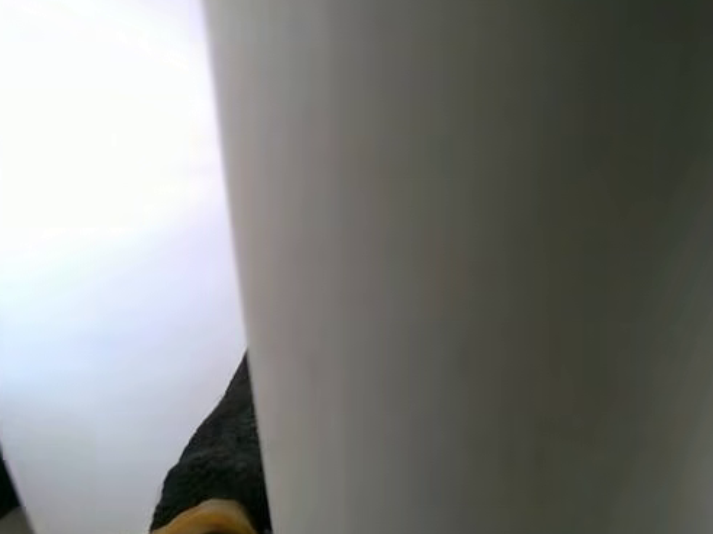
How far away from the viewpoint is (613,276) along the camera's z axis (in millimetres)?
43

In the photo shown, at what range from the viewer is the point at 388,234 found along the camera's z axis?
0.045 m

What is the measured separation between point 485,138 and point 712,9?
17mm

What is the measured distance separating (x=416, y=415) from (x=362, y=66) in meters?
0.029

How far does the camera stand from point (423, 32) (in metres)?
0.040

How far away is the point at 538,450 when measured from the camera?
49 millimetres

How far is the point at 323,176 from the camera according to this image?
0.045 meters

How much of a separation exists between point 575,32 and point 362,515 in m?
0.043

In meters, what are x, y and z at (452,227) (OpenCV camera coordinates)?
(0.007, -0.003, 0.043)

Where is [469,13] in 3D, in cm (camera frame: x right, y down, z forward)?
(0.8, -1.7, 4.0)

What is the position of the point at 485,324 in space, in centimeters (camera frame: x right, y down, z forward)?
(1.0, 0.5, 4.6)

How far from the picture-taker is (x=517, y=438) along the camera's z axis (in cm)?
4.9

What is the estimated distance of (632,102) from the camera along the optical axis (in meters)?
0.039

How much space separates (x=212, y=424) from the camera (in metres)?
0.079

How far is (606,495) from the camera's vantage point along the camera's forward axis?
0.049 meters
